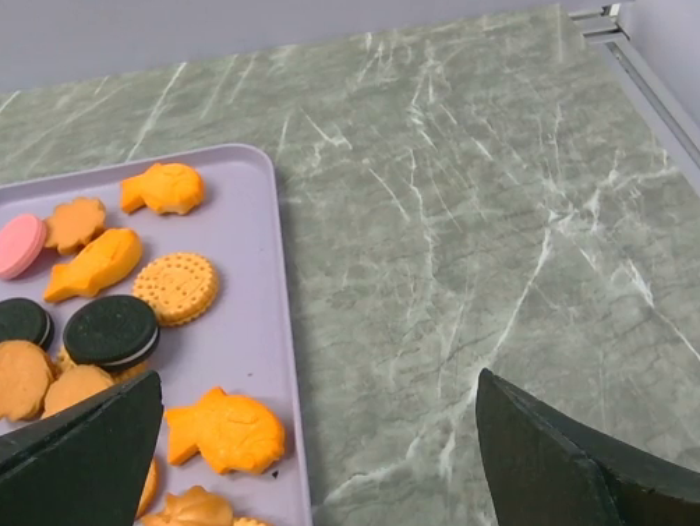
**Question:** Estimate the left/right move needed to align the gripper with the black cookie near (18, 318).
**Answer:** 17.0 centimeters to the left.

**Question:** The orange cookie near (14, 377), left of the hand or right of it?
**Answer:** Left.

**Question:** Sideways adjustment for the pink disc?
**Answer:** 18.9 centimeters to the left.

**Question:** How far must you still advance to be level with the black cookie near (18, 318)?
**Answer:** Approx. 11.0 centimeters.

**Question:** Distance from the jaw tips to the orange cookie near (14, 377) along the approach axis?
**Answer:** Approx. 7.1 centimeters.

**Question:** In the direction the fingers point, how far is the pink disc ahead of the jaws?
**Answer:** Approx. 16.6 centimeters.

